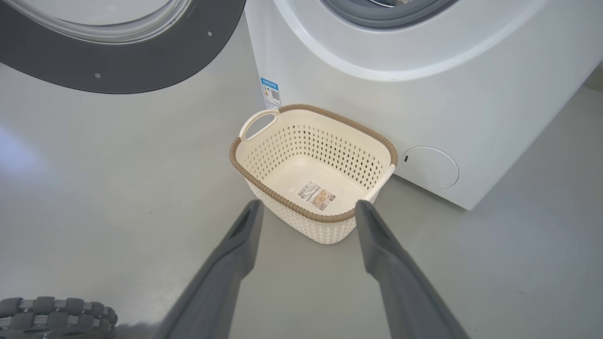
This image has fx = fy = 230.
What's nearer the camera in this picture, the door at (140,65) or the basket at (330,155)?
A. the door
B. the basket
A.
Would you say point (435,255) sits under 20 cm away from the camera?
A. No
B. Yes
A.
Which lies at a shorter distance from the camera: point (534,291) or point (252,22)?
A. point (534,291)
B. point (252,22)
A.
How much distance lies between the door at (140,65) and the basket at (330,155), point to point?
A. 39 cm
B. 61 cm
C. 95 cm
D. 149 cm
A.
